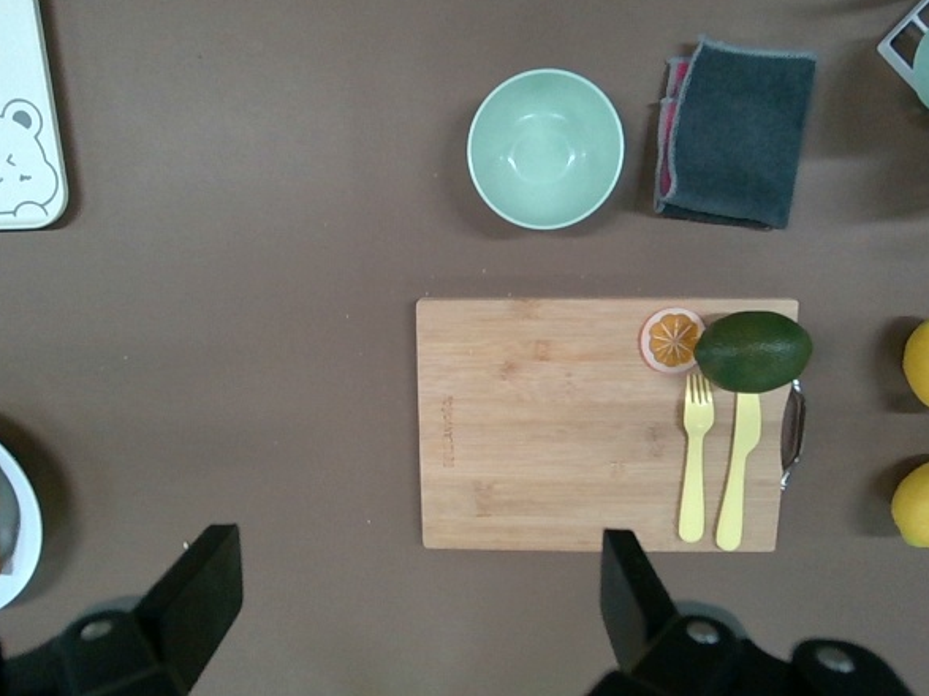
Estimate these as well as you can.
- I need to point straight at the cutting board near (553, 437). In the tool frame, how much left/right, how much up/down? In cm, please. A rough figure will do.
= 9 to the right, then 9 down
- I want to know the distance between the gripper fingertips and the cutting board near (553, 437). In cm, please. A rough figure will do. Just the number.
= 40
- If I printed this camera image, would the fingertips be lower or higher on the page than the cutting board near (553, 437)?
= lower
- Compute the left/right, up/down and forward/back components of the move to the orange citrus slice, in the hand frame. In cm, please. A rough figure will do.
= 19 to the right, then 1 up, then 36 forward
